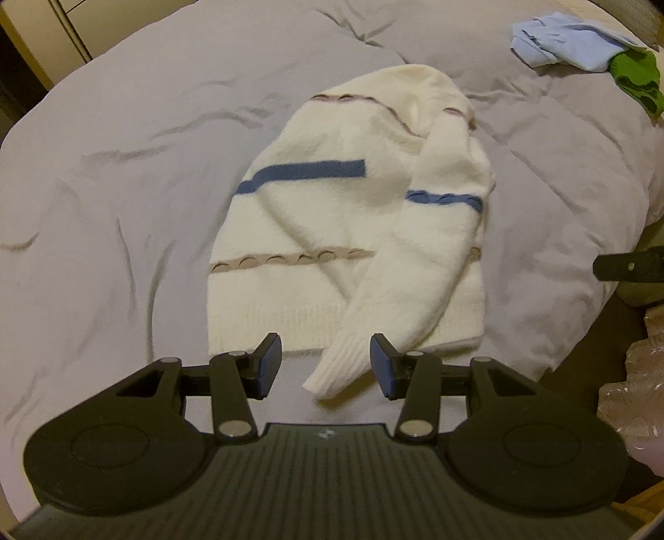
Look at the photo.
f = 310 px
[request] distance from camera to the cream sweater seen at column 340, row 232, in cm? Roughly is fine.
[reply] Approx. 34 centimetres
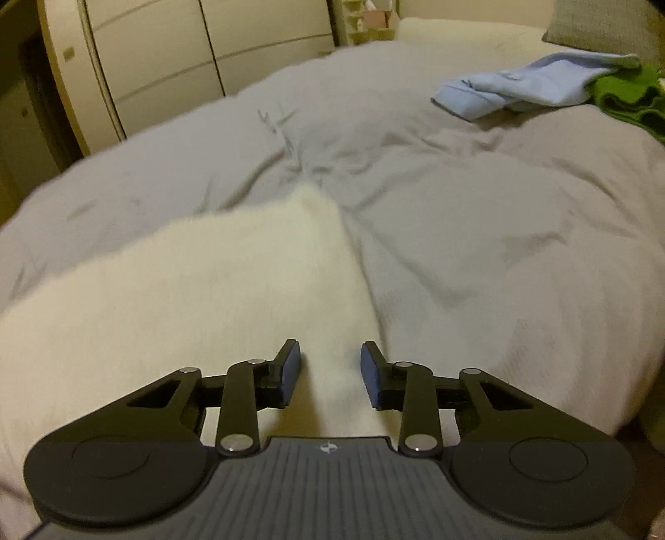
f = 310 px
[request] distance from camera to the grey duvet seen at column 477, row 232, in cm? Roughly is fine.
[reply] Approx. 23 centimetres
